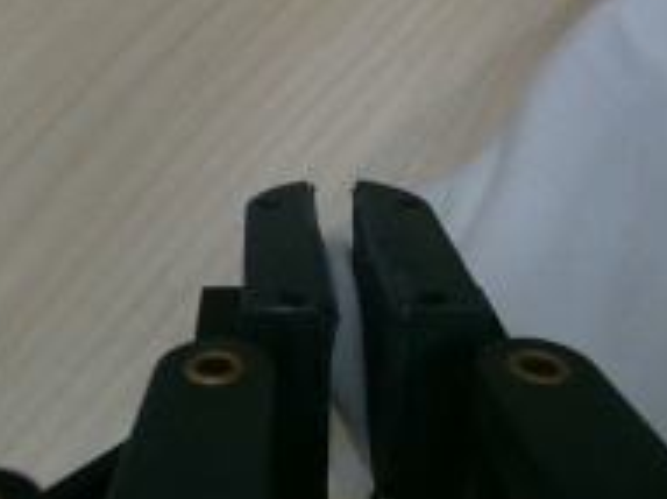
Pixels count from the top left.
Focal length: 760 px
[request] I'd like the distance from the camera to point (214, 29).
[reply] It's roughly 23.3 cm from the lens.
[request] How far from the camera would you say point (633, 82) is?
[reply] Point (633, 82) sits about 21.2 cm away.
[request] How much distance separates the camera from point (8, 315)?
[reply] Maybe 20.2 cm.
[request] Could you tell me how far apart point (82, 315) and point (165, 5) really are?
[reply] Roughly 10.4 cm.
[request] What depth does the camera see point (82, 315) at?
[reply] 20.2 cm.
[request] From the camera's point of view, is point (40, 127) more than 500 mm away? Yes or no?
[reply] no
